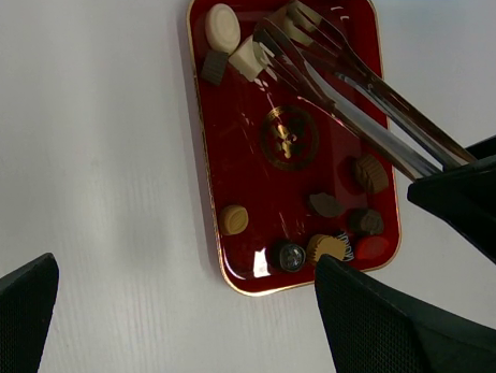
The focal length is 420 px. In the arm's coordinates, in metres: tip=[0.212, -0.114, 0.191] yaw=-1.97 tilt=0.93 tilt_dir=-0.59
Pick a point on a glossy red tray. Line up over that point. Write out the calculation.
Glossy red tray: pixel (257, 176)
Where the gripper would land: (129, 247)
Gap right in the picture ≈ 0.101 m
Gap up in the picture ≈ 0.056 m
Picture right, in the arm's axes = (cos(yaw), sin(yaw)) = (cos(-1.97), sin(-1.97)) = (-0.389, -0.921)
Picture up, in the arm's axes = (-sin(yaw), cos(yaw)) = (0.921, -0.389)
Move = gap right * picture right + gap up * picture up = 0.101 * (-0.389, -0.921) + 0.056 * (0.921, -0.389) = (0.012, -0.115) m
Goal = tip + move = (0.212, -0.114) + (0.012, -0.115) = (0.224, -0.229) m
Distance to move = sqrt(0.012^2 + (-0.115)^2) = 0.116 m
Lined up before the move (within 0.02 m)? 0.116 >= 0.02, so no
